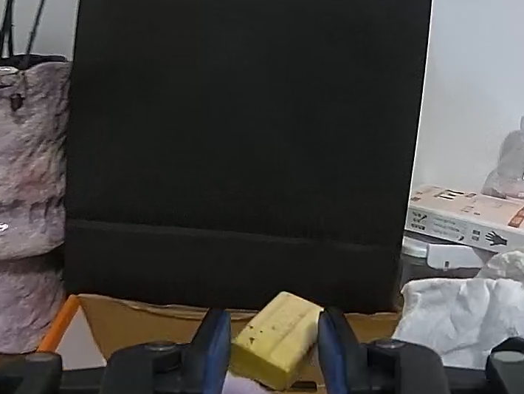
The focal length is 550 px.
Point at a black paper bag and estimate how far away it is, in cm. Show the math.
Pixel: (249, 129)
Edge pixels: (69, 120), (415, 147)
Apparent size = √((415 − 69)² + (147 − 120)²) = 347 px
Real size ≈ 24.7 cm
Distance from the camera = focal length × real size ÷ apparent size = 550 × 24.7 ÷ 347 = 39.1 cm
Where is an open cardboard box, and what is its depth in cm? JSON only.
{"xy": [146, 321], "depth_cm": 39.8}
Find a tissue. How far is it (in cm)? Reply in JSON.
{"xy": [515, 307], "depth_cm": 15.6}
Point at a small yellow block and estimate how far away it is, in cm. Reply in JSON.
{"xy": [279, 338], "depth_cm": 13.9}
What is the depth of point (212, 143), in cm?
38.4
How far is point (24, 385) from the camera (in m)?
0.08
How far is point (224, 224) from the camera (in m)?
0.40
